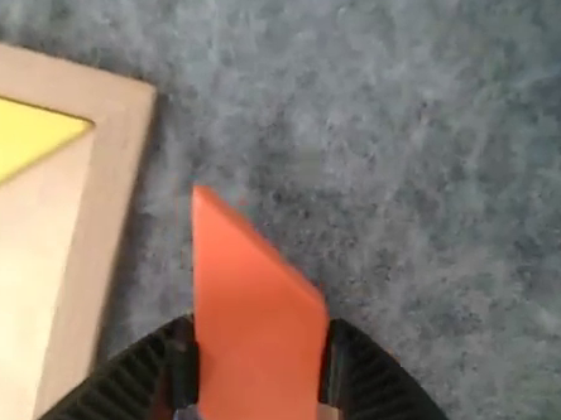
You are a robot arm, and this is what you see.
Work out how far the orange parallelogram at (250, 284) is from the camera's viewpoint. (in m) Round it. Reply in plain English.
From the viewpoint of this photo, the orange parallelogram at (250, 284) is 0.11 m away.
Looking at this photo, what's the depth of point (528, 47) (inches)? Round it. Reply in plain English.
The estimated depth of point (528, 47) from the camera is 5 in.
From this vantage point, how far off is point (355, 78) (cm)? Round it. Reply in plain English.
In this image, the depth of point (355, 78) is roughly 13 cm.
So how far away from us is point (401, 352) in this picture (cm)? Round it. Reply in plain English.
From the lens, point (401, 352) is about 14 cm away.
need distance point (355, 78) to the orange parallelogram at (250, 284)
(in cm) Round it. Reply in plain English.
The real-world distance between point (355, 78) and the orange parallelogram at (250, 284) is approximately 5 cm.
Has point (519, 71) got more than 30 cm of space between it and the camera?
no
